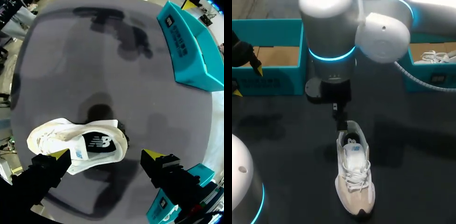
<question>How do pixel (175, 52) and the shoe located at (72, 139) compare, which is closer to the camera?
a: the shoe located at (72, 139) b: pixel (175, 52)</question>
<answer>a</answer>
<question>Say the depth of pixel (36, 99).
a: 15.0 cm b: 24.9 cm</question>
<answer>b</answer>
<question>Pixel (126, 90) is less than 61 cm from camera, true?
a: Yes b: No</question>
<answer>a</answer>
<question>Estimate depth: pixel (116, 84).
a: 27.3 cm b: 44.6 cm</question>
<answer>a</answer>
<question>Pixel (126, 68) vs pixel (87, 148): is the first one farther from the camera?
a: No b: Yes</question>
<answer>b</answer>
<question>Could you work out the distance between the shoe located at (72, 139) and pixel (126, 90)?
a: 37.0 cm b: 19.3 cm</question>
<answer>b</answer>
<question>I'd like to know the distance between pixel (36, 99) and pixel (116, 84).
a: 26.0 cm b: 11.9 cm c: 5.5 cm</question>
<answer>a</answer>
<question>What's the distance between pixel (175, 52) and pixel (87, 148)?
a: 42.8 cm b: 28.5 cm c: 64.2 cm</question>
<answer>a</answer>
